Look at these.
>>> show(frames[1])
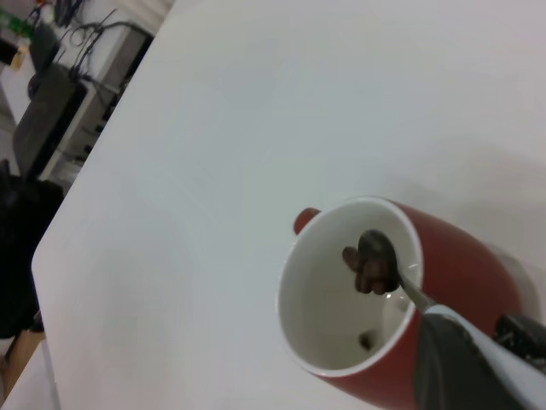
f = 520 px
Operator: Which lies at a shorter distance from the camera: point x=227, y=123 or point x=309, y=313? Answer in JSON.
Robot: {"answer": "point x=309, y=313"}
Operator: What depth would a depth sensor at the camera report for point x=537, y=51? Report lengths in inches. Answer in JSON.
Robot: {"answer_in": 11.5}
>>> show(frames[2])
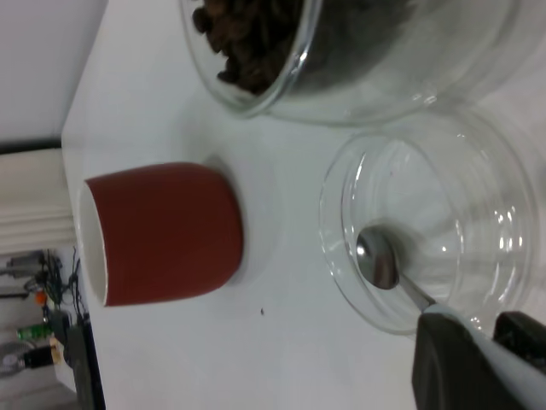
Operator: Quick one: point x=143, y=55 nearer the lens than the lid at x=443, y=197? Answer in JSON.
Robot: {"answer": false}
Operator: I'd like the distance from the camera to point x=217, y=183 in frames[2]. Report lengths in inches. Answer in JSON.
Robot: {"answer_in": 13.4}
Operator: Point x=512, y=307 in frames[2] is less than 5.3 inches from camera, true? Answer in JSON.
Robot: {"answer": false}
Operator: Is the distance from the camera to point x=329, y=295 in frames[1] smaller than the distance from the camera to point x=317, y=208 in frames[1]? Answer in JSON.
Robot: {"answer": true}
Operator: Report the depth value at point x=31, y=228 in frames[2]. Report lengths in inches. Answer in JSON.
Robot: {"answer_in": 36.4}
